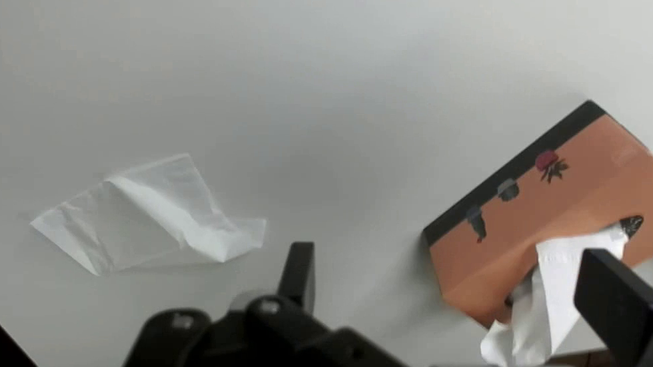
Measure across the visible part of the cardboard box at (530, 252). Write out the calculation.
Physical size ≈ 23.0 cm
Opposite edges: (459, 309), (652, 156)
Size in the image = √((652 - 459)² + (309 - 156)²) = 246 px
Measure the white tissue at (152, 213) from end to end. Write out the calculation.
Physical size ≈ 21.9 cm
Opposite edges: (33, 226), (219, 206)
Size in the image = √((219 - 33)² + (226 - 206)²) = 187 px
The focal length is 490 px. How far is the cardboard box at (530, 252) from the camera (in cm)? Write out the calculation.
Distance = focal length · physical size / size in the image = 490 · 23.0 / 246 = 45.8 cm
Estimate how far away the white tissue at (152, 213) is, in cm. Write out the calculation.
Distance = focal length · physical size / size in the image = 490 · 21.9 / 187 = 57.4 cm
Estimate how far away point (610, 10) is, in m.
0.47
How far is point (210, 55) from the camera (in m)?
0.48
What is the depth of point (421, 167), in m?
0.56
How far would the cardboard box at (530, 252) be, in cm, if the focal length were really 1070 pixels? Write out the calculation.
Distance = focal length · physical size / size in the image = 1070 · 23.0 / 246 = 100.0 cm
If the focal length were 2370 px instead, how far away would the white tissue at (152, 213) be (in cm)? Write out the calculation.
Distance = focal length · physical size / size in the image = 2370 · 21.9 / 187 = 277.6 cm
